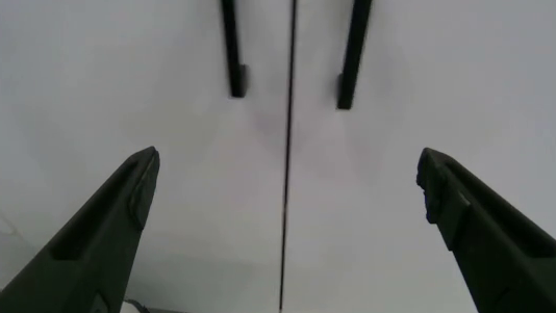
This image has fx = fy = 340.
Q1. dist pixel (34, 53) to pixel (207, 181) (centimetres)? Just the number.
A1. 17.6

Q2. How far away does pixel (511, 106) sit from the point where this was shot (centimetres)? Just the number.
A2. 23.9

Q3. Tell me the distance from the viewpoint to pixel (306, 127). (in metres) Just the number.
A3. 0.276

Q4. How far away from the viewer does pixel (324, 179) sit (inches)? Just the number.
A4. 12.3

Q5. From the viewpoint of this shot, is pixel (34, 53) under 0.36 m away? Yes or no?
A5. Yes

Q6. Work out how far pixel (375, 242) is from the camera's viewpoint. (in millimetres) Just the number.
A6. 365

